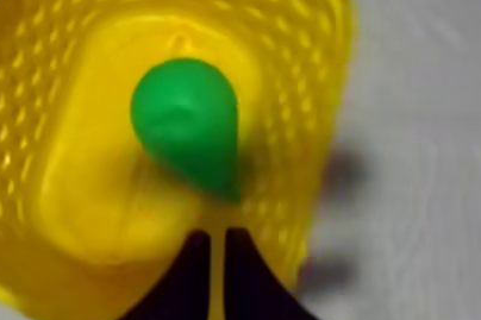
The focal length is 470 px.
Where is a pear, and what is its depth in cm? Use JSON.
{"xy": [186, 125], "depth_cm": 25.5}
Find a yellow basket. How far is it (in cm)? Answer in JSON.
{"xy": [0, 152], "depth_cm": 24.2}
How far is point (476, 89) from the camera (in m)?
0.34
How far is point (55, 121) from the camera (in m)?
0.29
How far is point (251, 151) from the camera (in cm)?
29.6
